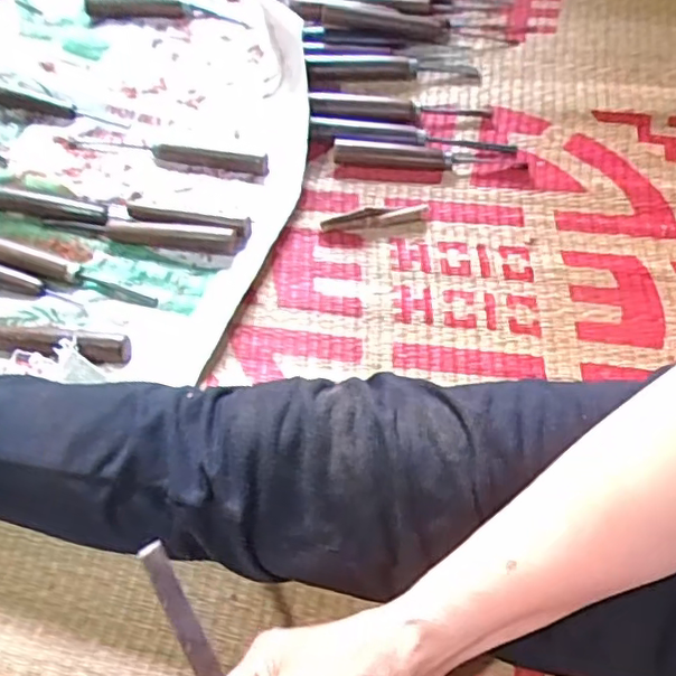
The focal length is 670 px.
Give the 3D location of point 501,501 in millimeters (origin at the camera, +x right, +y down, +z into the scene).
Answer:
(87, 87, 359)

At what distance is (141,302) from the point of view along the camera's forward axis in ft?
1.766

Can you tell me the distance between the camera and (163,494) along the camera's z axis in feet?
1.285

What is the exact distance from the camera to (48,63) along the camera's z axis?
0.632 meters

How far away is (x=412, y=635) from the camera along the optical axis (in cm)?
33.3

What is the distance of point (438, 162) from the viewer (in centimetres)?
58.6

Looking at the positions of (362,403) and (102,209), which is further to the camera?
(102,209)

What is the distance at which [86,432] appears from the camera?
0.410m

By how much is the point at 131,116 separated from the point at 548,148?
0.378 meters

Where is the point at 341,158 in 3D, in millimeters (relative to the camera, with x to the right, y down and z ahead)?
(3, -157, 589)

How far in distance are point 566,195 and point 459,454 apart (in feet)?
1.015

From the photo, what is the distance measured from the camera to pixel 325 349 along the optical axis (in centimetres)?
52.3

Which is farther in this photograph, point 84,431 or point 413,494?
point 84,431

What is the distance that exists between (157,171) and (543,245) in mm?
335

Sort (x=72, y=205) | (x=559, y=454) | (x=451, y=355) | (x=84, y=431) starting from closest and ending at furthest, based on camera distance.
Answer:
(x=559, y=454) → (x=84, y=431) → (x=451, y=355) → (x=72, y=205)

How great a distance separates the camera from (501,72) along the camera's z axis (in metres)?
0.636

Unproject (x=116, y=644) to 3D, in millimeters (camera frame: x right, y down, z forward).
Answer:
(-141, 195, 429)

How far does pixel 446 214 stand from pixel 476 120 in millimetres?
104

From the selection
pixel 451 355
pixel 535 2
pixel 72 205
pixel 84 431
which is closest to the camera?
pixel 84 431

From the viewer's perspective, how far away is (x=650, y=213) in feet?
1.843

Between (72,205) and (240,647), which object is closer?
(240,647)

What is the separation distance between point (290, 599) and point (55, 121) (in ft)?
1.529

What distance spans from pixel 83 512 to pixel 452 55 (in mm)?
511
